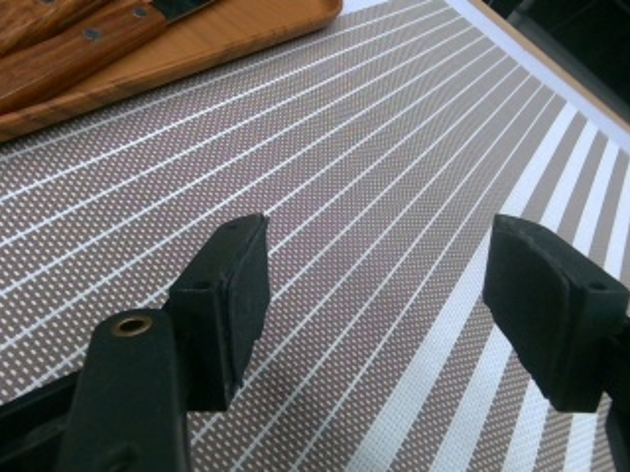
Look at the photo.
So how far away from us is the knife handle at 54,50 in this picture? I'd estimate 0.153 m.
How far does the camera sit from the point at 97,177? Its depth is about 0.147 m.
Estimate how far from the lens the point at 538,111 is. I'd say 0.306 m.
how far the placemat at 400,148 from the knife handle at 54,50 Looks like 0.151 m.
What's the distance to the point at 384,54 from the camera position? 0.265 m, roughly.
